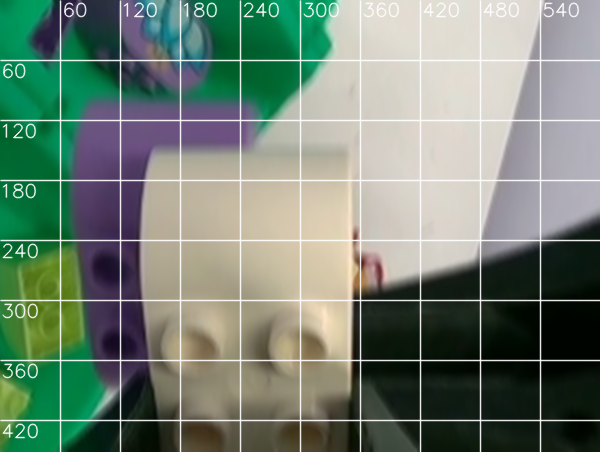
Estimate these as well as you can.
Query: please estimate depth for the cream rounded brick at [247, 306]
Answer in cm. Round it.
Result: 12 cm
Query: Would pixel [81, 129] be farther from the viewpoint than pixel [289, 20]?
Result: no
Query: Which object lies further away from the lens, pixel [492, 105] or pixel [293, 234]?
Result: pixel [492, 105]
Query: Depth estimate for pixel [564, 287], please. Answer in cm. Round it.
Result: 18 cm
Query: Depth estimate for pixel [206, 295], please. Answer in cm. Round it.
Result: 12 cm
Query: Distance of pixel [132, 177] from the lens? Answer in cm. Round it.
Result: 14 cm
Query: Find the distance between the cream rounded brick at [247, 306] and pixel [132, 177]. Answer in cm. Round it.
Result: 3 cm
